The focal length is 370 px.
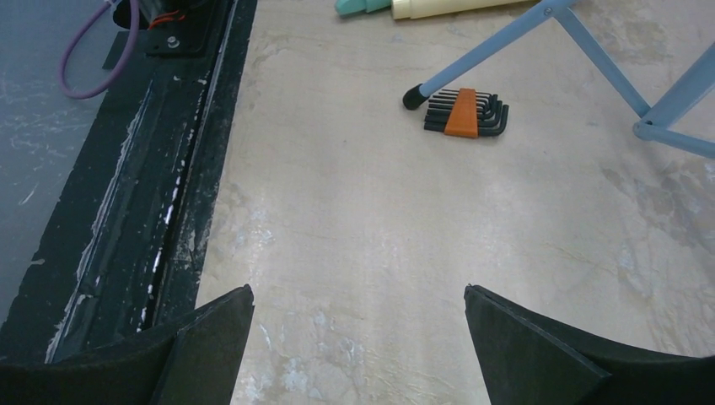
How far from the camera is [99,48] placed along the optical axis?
443 millimetres

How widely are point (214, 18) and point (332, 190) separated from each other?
30.1 cm

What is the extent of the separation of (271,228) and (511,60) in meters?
0.321

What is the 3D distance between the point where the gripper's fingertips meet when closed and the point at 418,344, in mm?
155

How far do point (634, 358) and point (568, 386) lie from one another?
0.014 metres

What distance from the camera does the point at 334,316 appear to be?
29.1 centimetres

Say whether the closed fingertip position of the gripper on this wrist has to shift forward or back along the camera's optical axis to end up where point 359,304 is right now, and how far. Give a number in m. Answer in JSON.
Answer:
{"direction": "forward", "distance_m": 0.148}

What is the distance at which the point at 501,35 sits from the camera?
28.3cm

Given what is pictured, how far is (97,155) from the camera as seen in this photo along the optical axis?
14.44 inches

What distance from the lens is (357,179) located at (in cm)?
34.8

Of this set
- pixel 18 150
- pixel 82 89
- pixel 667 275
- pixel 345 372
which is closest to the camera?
pixel 345 372

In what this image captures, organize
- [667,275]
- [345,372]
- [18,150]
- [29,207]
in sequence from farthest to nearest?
[18,150], [29,207], [667,275], [345,372]

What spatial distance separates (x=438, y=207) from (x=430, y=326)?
0.105m

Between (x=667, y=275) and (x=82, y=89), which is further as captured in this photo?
(x=82, y=89)

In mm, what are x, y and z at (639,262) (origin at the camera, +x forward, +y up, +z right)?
(297, -46, 227)

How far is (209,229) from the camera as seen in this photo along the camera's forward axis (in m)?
0.332

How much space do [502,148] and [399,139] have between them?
10.1 centimetres

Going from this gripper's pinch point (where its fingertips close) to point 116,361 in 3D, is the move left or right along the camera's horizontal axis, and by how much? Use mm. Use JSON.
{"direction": "left", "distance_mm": 44}

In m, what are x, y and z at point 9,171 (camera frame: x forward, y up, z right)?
(0.362, 0.035, -0.355)

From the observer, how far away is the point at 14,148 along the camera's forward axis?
0.376 metres

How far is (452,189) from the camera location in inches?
13.32

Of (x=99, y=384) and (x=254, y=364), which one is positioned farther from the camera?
(x=254, y=364)

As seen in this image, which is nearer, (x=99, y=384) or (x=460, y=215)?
(x=99, y=384)

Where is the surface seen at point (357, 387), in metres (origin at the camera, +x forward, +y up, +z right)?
(0.266, -0.132, -0.005)

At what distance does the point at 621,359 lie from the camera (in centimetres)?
6.5

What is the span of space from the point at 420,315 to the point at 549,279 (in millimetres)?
110

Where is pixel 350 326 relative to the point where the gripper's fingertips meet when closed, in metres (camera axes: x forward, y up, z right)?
(0.141, -0.057, -0.008)
